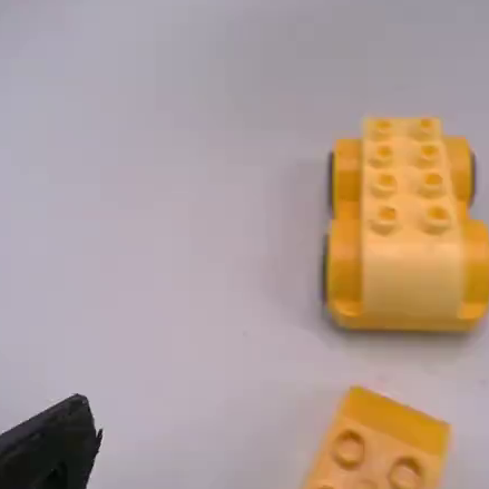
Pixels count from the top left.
Would a gripper entering from the right border of the photo reach the orange-yellow lego block at (377, 471) sooner than one entering from the left border?
yes
Would it be wrong to say the yellow block at (409, 257) is in the right half of the picture?
no
